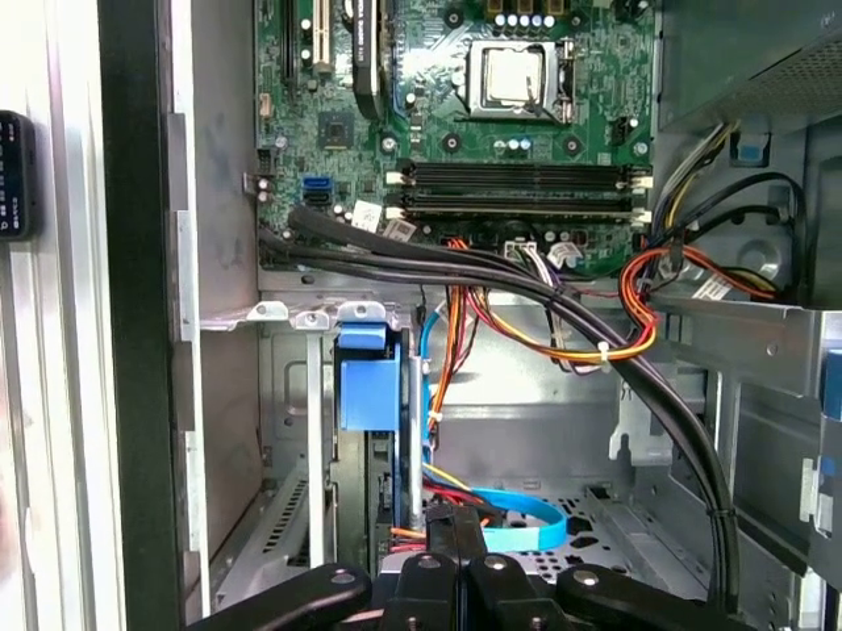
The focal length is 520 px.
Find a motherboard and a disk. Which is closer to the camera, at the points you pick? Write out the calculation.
Motherboard: at (500, 118), depth: about 31.8 cm
Disk: at (366, 385), depth: about 19.2 cm
Depths: 19.2 < 31.8
Closer: disk
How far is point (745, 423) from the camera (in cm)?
30.2
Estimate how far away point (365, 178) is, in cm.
32.2
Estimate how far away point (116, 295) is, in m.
0.170
